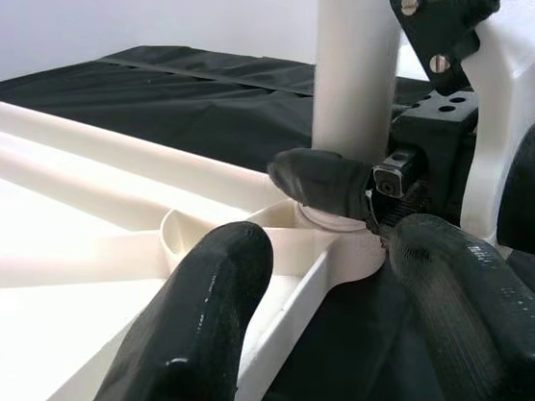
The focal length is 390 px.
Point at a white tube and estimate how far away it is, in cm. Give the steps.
Pixel: (358, 24)
Edges: (317, 68), (395, 71)
Apparent size = √((395 - 317)² + (71 - 68)²) = 78 px
True size ≈ 3.4 cm
Depth = focal length × true size / apparent size = 390 × 3.4 / 78 = 17.0 cm
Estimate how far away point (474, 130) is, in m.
0.131
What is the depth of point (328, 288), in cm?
20.4
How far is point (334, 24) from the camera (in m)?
0.160
